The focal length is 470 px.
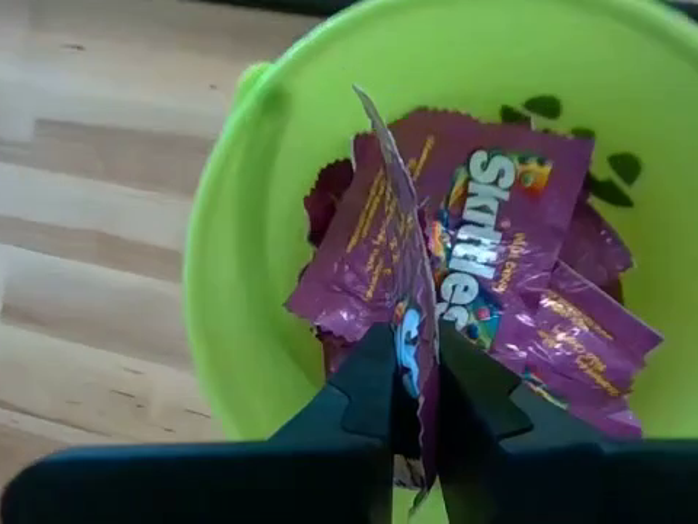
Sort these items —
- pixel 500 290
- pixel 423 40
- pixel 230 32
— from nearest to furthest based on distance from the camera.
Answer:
pixel 423 40, pixel 500 290, pixel 230 32

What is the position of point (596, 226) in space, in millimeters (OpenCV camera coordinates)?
(80, -11, 147)

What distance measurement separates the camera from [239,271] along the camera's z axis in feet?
0.44

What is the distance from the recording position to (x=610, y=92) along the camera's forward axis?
122 millimetres

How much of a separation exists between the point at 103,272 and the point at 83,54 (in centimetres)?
11.4

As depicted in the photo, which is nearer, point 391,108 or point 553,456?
point 553,456

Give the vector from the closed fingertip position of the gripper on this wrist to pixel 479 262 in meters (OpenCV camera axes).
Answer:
(0.023, -0.018, 0.032)

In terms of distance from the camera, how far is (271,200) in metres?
0.14

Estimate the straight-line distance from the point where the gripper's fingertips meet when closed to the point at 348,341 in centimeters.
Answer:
3.7

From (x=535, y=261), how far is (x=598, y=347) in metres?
0.03

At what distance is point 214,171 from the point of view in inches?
4.68

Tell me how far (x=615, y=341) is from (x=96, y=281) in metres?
0.24

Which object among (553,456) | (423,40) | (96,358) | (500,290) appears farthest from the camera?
(96,358)

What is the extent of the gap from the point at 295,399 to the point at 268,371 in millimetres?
13

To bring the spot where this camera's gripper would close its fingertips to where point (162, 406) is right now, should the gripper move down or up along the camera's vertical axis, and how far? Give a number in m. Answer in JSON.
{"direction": "down", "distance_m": 0.057}

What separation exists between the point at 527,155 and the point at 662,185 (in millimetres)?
42

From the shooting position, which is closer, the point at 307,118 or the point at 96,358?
the point at 307,118

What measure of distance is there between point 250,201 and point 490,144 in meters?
0.08

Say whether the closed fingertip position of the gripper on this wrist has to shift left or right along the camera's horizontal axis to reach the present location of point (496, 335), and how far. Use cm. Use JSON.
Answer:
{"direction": "right", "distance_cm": 2.8}

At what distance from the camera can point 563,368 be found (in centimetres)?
13.3

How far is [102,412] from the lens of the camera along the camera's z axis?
257mm

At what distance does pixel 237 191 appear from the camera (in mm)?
128

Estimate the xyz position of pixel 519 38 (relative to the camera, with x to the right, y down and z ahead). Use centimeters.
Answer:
(4.2, -5.5, 11.3)

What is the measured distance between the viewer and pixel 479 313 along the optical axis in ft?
0.45

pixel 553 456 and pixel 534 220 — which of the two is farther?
pixel 534 220

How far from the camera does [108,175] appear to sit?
0.25 metres

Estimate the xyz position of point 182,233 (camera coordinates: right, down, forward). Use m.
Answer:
(-0.085, -0.015, 0.245)
